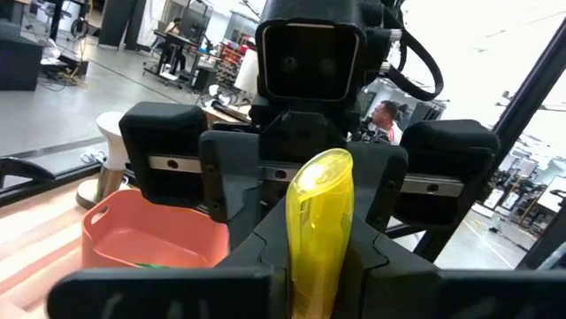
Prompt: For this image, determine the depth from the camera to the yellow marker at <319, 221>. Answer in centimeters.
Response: Approx. 7 centimeters.

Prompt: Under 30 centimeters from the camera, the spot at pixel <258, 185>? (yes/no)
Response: Yes.

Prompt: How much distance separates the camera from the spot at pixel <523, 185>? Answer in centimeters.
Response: Approx. 401 centimeters.

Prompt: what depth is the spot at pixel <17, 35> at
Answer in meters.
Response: Approx. 2.86 meters.

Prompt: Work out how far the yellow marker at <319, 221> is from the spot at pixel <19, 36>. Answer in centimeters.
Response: Approx. 401 centimeters.

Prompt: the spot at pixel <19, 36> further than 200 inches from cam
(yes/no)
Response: No.

